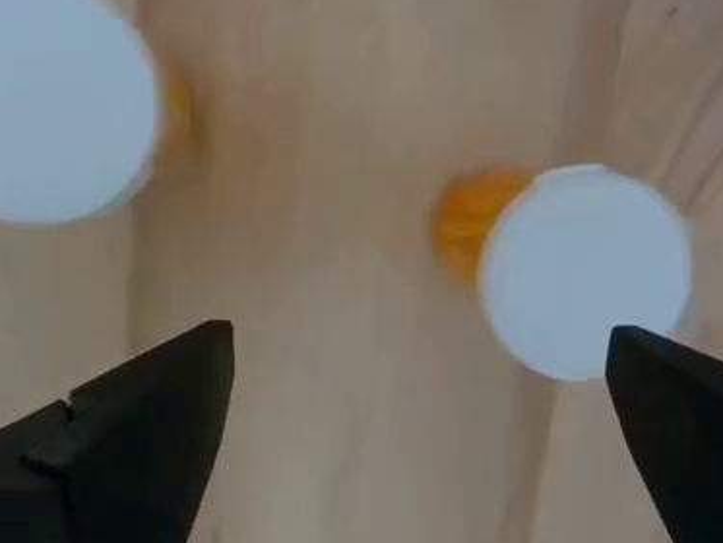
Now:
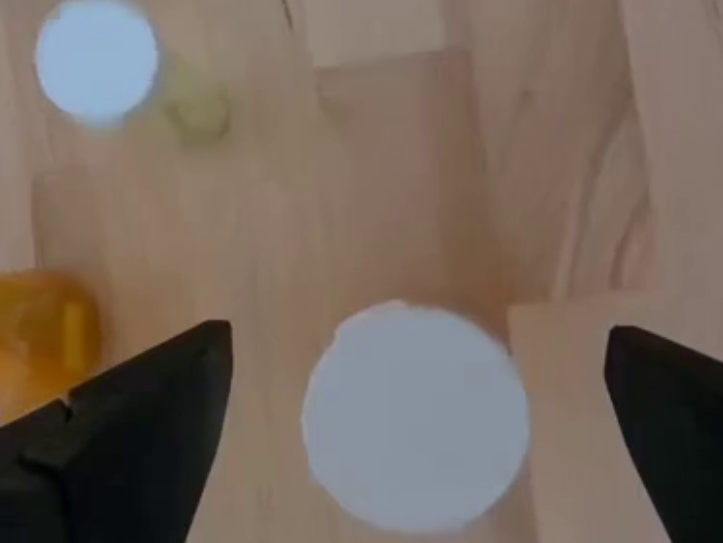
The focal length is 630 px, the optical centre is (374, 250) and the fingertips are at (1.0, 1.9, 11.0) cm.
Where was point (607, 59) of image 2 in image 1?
out of view
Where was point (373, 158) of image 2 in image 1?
[518, 28]
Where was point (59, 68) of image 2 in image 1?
out of view
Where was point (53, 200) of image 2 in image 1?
out of view
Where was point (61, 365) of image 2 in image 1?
[174, 150]
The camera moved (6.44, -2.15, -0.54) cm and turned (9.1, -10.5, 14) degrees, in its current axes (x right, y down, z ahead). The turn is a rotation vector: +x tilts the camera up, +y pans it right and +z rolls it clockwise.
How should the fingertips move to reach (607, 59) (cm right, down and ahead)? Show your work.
Same point in image 1: out of view, so can't triangulate
Depth: about 19.2 cm
Right of the camera = (x - centre x) * depth / focal length = (607 - 374) * 19.2 / 630 = 7.1 cm
Down from the camera = (y - centre y) * depth / focal length = (59 - 250) * 19.2 / 630 = -5.8 cm
Offset = (right, down, depth) - fingertips = (7.1, -5.8, 19.2) - (1.0, 1.9, 11.0) = (6.1, -7.7, 8.2) cm
Would the fingertips close on that exact spot? no
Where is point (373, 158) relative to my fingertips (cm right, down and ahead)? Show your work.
Same point in image 1: (518, 28)
Lens distortion: small
With the camera's turn undone = (518, 28) rotated by (-9.1, 10.5, -14) degrees = (587, 84)
Disparity in x = 587 - 373 = 214 px
Pixels from centre = 587 - 374 = 213 px
Depth = (focal length * move right - pixels from centre * move ahead) / disparity = (630 * 6.44 - 213 * (-0.54)) / 214 = (4057.2 - (-115.02)) / 214 = 4172.22 / 214 = 19.5 cm
Right of the camera = (x - centre x) * depth / focal length = (373 - 374) * 19.5 / 630 = 0.0 cm
Down from the camera = (y - centre y) * depth / focal length = (158 - 250) * 19.5 / 630 = -2.8 cm
Offset = (right, down, depth) - fingertips = (0.0, -2.8, 19.5) - (1.0, 1.9, 11.0) = (-1.0, -4.7, 8.5) cm
Would the fingertips close on that exact spot? no
